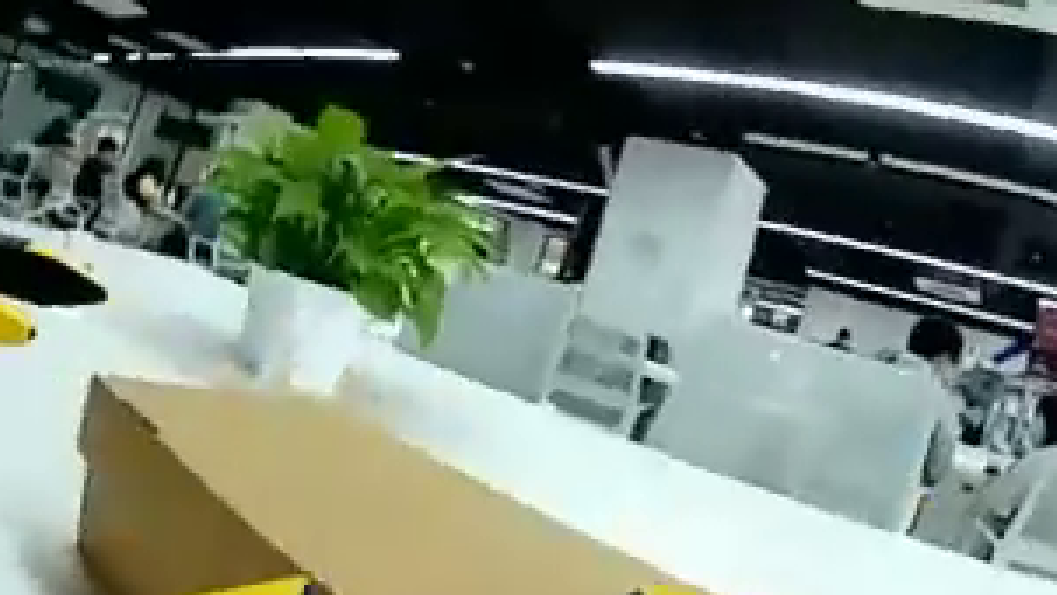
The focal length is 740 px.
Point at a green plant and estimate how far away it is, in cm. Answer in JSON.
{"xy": [330, 211], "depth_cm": 83.3}
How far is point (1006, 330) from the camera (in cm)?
440.1
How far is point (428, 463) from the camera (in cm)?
35.3
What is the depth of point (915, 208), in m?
4.82
